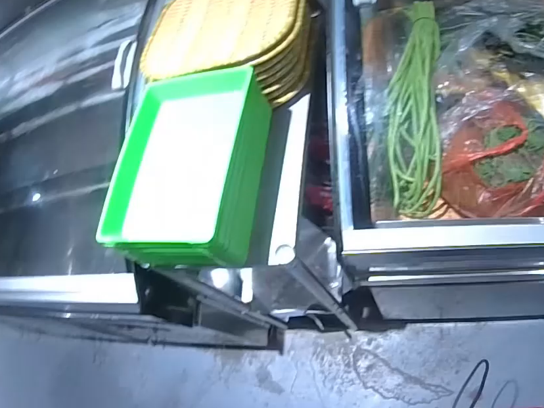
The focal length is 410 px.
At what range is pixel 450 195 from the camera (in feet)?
2.220

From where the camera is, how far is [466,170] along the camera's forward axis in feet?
2.071

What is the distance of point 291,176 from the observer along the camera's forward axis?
673mm

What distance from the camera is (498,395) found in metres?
1.112

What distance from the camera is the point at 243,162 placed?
59.2cm

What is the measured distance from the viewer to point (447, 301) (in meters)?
1.272

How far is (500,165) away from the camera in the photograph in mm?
610

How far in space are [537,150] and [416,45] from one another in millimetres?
329

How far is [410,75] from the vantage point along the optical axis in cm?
74.2

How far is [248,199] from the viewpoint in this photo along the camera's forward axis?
2.022 feet

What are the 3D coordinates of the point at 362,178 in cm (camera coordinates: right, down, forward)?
(14.3, -4.1, 63.1)

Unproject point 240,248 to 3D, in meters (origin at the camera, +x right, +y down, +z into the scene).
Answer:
(-0.047, 0.065, 0.602)

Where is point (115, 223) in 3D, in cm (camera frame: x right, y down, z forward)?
(-23.8, 2.2, 58.1)
